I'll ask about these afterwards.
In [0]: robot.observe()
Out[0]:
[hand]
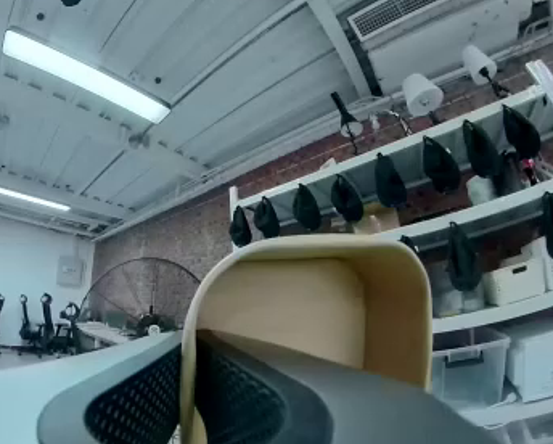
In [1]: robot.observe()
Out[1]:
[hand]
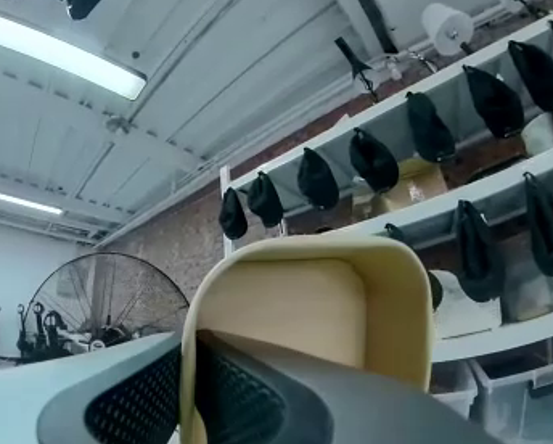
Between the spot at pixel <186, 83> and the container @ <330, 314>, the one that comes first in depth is the container @ <330, 314>.
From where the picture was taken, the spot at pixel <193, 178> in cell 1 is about 7.8 ft away.
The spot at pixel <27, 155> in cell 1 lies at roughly 5.9 ft from the camera.
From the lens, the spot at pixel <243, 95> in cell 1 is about 6.3 ft away.
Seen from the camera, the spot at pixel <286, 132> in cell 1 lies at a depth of 6.5 ft.
